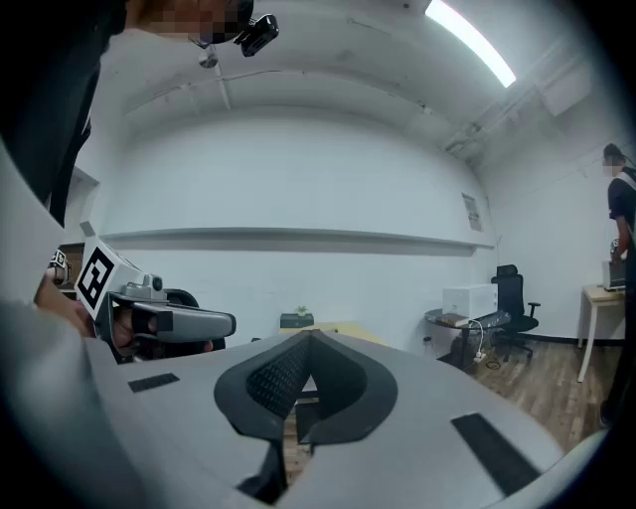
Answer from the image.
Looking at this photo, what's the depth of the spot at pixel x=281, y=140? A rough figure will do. 1.2 m
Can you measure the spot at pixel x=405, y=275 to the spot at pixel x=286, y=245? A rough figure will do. 1.2 m
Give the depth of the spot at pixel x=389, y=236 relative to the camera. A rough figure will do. 1.3 m
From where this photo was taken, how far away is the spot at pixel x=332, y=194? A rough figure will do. 1.2 m
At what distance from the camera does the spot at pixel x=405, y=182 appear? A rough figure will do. 1.4 m
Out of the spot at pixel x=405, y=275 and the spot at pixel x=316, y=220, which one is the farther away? the spot at pixel x=405, y=275
